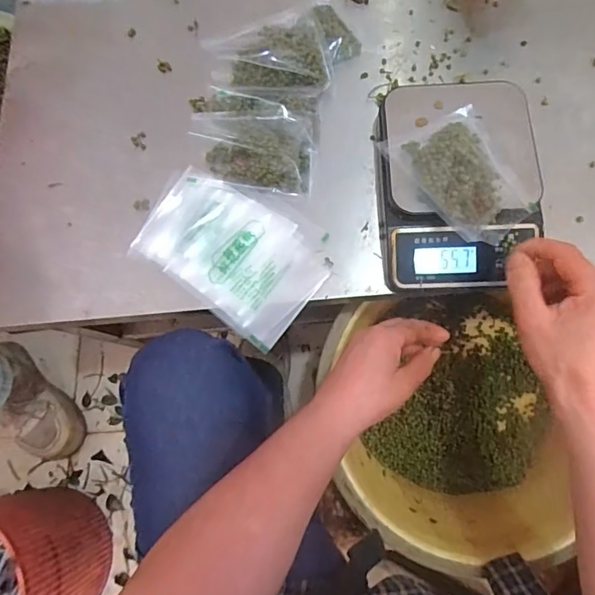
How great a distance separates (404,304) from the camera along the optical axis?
2.266 feet

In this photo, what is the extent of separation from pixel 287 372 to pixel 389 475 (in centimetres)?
32.1

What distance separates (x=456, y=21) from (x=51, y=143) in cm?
50.3

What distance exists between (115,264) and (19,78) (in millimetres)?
282

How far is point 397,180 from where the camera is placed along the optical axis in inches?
17.60

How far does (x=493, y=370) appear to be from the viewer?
26.79 inches

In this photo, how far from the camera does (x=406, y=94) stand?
1.538 feet

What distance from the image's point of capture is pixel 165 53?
0.582 metres

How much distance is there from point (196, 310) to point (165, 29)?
37.0 centimetres

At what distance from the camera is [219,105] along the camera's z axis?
0.535m

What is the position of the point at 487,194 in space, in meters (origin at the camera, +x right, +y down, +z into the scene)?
(0.176, -0.095, 0.420)

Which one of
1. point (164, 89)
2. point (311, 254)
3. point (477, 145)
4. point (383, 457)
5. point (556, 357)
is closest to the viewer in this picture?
point (556, 357)

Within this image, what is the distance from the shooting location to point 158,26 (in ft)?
1.932

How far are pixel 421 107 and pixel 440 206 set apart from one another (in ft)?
0.410

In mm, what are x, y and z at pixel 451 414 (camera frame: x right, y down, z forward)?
(220, 165, 669)

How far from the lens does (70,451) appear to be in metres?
0.938

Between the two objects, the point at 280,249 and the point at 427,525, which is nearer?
the point at 280,249

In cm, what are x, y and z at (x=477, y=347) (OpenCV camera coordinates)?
(26.5, 7.3, 68.3)

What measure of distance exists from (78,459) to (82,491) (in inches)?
2.21

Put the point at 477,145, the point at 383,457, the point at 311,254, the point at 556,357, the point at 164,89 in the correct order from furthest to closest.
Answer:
the point at 383,457, the point at 164,89, the point at 311,254, the point at 477,145, the point at 556,357

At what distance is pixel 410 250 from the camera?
1.503 feet

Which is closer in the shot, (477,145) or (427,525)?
(477,145)

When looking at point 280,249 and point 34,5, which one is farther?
point 34,5
